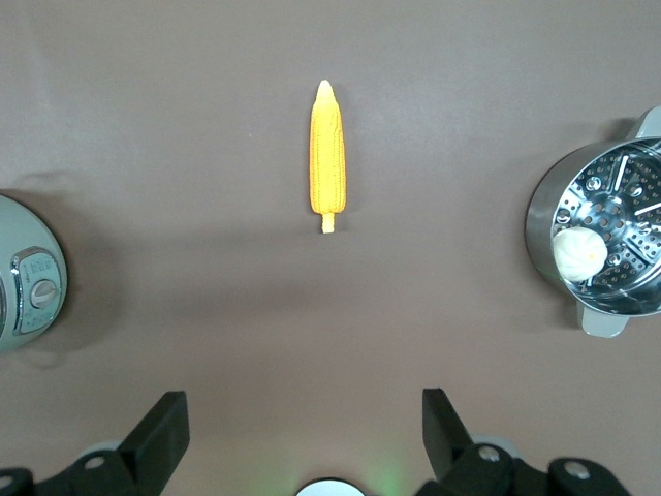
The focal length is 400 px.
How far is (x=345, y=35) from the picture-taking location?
55.1cm

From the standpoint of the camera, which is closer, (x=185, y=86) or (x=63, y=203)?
(x=185, y=86)

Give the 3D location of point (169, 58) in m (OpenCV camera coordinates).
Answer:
(-0.232, -0.272, 0.563)

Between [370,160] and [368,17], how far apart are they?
194 millimetres

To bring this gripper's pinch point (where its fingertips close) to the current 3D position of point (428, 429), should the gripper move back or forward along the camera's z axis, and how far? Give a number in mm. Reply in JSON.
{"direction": "back", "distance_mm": 25}

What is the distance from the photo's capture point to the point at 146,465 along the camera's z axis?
11.7 cm

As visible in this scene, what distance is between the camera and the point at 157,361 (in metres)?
0.656

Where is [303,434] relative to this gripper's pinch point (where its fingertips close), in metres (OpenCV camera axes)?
(-0.040, 0.253, 0.511)

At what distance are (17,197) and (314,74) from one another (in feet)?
1.613

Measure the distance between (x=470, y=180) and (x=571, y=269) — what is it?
18.9 centimetres

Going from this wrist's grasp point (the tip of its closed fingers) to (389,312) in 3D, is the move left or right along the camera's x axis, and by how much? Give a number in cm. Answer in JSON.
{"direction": "right", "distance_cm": 10.0}

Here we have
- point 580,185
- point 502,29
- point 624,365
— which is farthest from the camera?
point 624,365

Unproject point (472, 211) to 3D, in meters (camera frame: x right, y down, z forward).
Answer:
(0.207, -0.057, 0.592)

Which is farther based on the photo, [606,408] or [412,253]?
[606,408]

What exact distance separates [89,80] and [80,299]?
0.336m

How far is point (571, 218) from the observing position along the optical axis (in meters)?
0.591

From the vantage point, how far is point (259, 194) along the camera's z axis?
0.598 metres

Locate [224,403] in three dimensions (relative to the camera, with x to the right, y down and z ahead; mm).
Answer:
(-182, 258, 667)

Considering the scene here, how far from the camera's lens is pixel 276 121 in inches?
22.71

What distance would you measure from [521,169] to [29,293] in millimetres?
703

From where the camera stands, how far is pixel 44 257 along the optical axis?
55.9cm

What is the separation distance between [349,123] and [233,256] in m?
0.265

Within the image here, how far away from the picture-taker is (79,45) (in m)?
0.563

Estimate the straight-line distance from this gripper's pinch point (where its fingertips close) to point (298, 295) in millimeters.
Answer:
465

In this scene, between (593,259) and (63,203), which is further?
(63,203)

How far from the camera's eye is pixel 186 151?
1.931ft

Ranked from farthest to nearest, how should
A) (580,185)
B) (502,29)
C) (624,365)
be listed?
1. (624,365)
2. (580,185)
3. (502,29)
